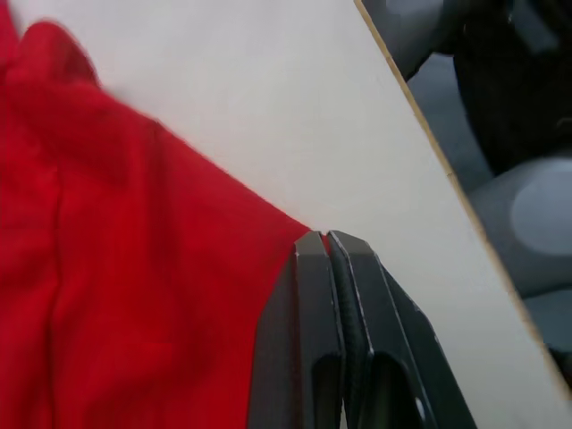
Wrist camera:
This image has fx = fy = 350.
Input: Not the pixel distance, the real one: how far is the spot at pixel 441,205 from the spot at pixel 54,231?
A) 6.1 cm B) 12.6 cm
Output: B) 12.6 cm
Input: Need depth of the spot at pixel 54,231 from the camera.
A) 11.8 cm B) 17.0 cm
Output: A) 11.8 cm
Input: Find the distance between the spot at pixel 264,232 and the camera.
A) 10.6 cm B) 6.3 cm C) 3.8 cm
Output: A) 10.6 cm
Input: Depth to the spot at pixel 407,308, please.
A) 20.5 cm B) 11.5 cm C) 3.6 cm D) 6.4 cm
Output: D) 6.4 cm
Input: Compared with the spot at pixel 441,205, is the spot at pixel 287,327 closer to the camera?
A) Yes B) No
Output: A) Yes
